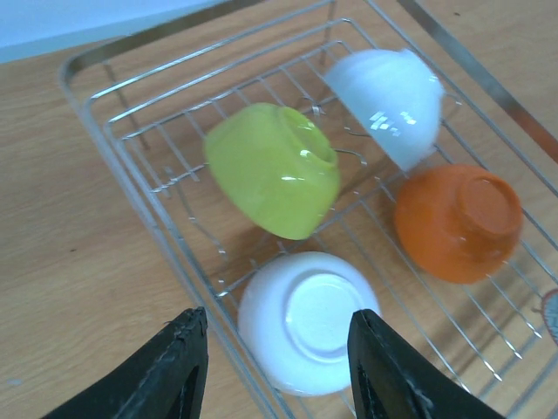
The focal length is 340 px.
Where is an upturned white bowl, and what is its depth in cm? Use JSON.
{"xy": [308, 319], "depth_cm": 22.9}
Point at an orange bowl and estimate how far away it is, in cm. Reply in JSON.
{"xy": [458, 223], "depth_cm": 27.9}
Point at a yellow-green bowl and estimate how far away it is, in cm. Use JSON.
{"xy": [272, 168], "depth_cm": 22.4}
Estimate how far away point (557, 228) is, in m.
0.39
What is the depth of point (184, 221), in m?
0.33
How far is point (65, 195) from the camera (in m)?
0.32
